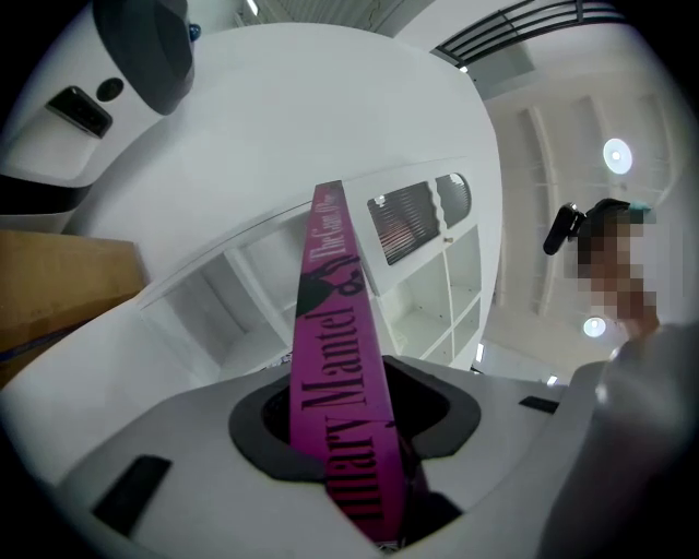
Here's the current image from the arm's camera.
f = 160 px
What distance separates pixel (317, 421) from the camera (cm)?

The depth of pixel (317, 421) is 4.9 centimeters.

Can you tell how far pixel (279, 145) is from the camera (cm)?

The distance between the lens and pixel (279, 145) is 18.0 centimeters.

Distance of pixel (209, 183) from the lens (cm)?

From the lens, pixel (209, 183) is about 16.0 centimeters away.

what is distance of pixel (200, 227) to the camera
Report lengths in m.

From the viewpoint of this photo, pixel (200, 227) is 0.181 meters away.

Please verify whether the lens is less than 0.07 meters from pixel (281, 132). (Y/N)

N

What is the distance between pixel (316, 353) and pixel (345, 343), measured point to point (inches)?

The distance separating pixel (316, 353) and pixel (345, 343) is roughly 0.5 inches.

